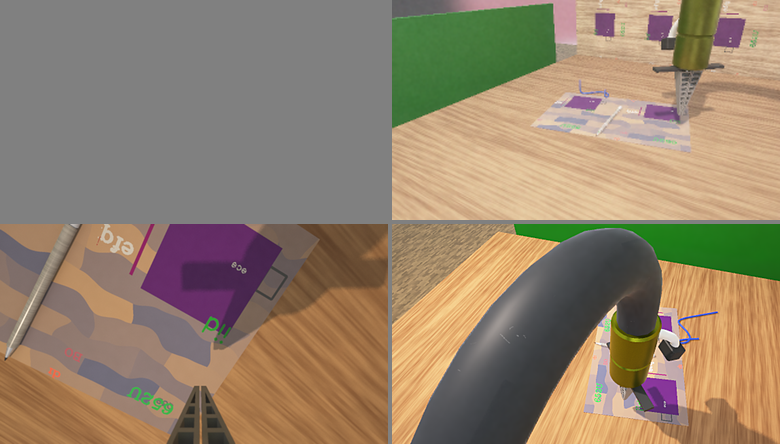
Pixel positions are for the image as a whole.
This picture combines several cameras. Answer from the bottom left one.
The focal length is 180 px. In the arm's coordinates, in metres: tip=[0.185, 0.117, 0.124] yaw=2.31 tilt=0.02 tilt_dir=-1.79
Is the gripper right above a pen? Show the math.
Pen: at (40, 286)
Going straight down, the gripper lands at: (200, 367)
Offset right in the picture ≈ -0.119 m
Offset up in the picture ≈ 0.069 m
Picture right, in the arm's axes = (cos(yaw), sin(yaw)) = (cos(2.31), sin(2.31)) = (-0.674, 0.739)
Picture up, in the arm's axes = (-sin(yaw), cos(yaw)) = (-0.739, -0.674)
Move = offset right · picture right + offset up · picture up = -0.119 · (-0.674, 0.739) + 0.069 · (-0.739, -0.674) = (0.029, -0.134) m
New position = tip + move = (0.185, 0.117) + (0.029, -0.134) = (0.214, -0.017) m
Distance to move = √(0.029² + (-0.134)²) = 0.137 m
Lined up (within 0.02 m)? 0.137 ≥ 0.02, so no
